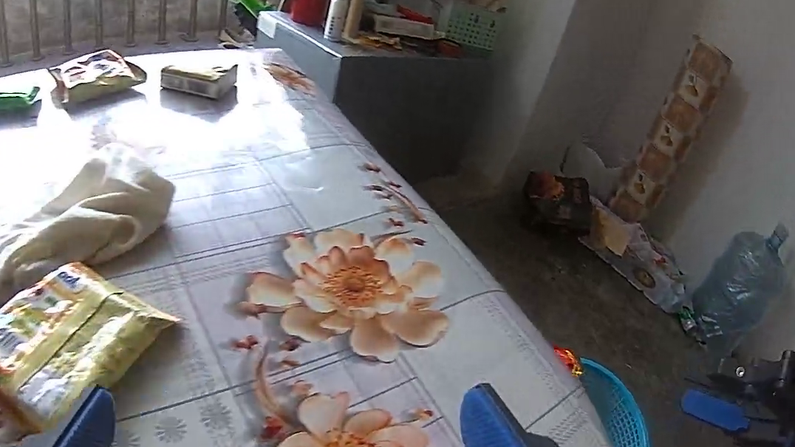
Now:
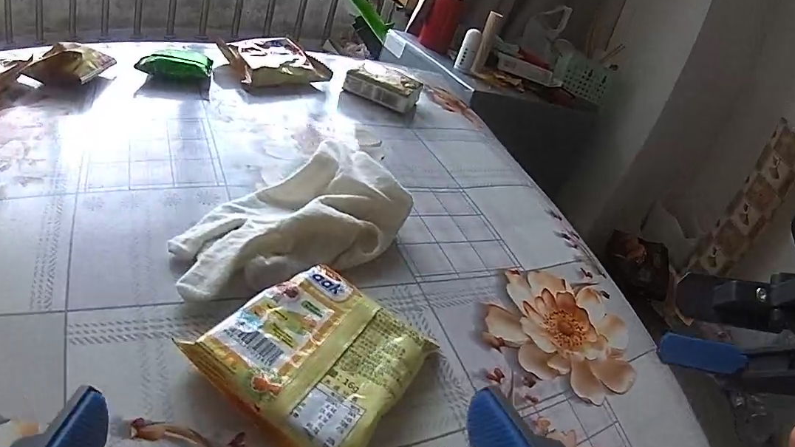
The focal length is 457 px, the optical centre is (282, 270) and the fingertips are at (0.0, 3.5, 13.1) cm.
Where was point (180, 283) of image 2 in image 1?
out of view
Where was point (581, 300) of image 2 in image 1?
[382, 252]
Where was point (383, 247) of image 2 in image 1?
[143, 235]
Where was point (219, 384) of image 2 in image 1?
out of view
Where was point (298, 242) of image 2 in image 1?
[57, 246]
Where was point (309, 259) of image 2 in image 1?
[67, 259]
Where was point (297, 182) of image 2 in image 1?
[71, 190]
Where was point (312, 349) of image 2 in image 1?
[44, 337]
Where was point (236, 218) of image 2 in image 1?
[15, 234]
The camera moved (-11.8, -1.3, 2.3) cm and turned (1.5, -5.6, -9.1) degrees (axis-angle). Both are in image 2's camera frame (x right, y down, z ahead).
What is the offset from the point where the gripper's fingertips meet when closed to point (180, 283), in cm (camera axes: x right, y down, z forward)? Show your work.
Match in image 1: out of view, so can't triangulate
Depth by eye ≈ 21.9 cm
Right of the camera = (x − centre x) × depth ÷ focal length = (180 − 282) × 21.9 ÷ 457 = -4.9 cm
Down from the camera = (y − centre y) × depth ÷ focal length = (283 − 270) × 21.9 ÷ 457 = 0.6 cm
Offset = (right, down, depth) − fingertips = (-4.9, 0.6, 21.9) − (0.0, 3.5, 13.1) = (-4.9, -2.9, 8.8) cm
Between the fingers? no
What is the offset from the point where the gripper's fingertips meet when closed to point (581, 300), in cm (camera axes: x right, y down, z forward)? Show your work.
Match in image 1: (382, 252)
Lens distortion: too large to triangulate
Depth by eye ≈ 28.1 cm
Right of the camera ≈ 21.8 cm
Down from the camera ≈ 2.2 cm
Offset = (right, down, depth) − fingertips = (21.8, 2.2, 28.1) − (0.0, 3.5, 13.1) = (21.8, -1.3, 15.0) cm
Between the fingers? no
